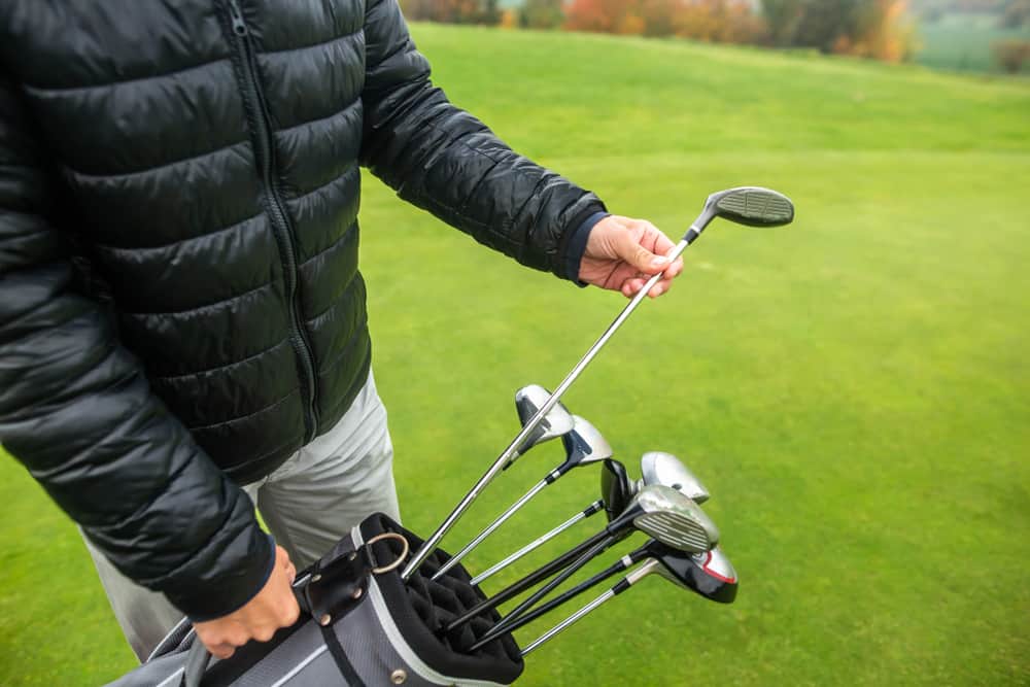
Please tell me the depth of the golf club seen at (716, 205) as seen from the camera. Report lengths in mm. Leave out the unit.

1256

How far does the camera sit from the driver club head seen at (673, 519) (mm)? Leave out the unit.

1040

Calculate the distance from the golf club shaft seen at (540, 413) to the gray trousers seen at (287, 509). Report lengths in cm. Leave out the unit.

35.6

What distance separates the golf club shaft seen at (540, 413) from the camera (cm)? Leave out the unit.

116.1

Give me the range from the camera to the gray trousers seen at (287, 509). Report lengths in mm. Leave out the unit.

1302

